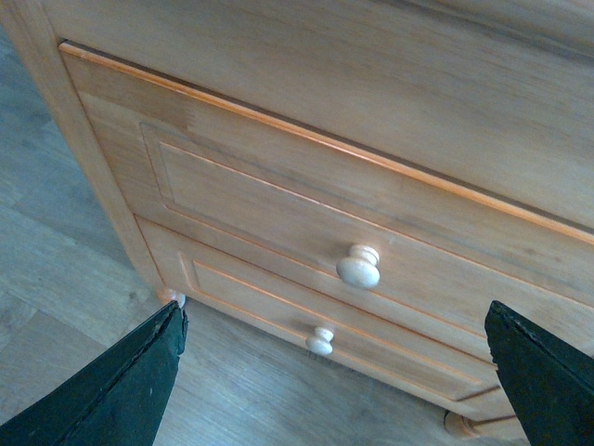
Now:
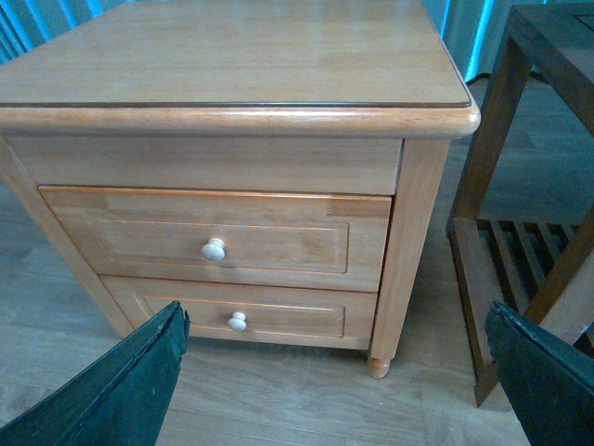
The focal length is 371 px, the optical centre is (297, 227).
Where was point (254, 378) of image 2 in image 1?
[297, 382]
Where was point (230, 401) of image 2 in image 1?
[261, 404]
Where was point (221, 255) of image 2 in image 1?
[372, 282]
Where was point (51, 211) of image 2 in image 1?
[78, 99]
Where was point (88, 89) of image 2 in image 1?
out of view
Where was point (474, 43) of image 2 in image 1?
out of view
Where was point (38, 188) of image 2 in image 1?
[60, 46]
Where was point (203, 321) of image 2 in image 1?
[265, 315]
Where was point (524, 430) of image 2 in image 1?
on the gripper
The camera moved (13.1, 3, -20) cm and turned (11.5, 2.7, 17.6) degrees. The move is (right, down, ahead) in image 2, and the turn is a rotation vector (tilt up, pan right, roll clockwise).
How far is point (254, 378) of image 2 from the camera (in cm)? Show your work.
In image 1: (297, 382)
Lens distortion: small
Corrected for the turn = (297, 382) rotated by (-11.5, -2.7, -17.6) degrees = (343, 472)
Shift in y = 472 - 378 = 94 px
Pixels from centre = 472 - 227 = 245 px
Depth = (focal length * move down - pixels from centre * move ahead) / shift = (371 * 3 - 245 * (-20)) / 94 = (1113 - (-4900)) / 94 = 6013 / 94 = 64.0 cm
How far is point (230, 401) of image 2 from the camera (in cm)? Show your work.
In image 1: (261, 404)
Lens distortion: small
Corrected for the turn = (261, 404) rotated by (-11.5, -2.7, -17.6) degrees = (313, 512)
Shift in y = 512 - 401 = 111 px
Pixels from centre = 512 - 227 = 285 px
Depth = (focal length * move down - pixels from centre * move ahead) / shift = (371 * 3 - 285 * (-20)) / 111 = (1113 - (-5700)) / 111 = 6813 / 111 = 61.4 cm
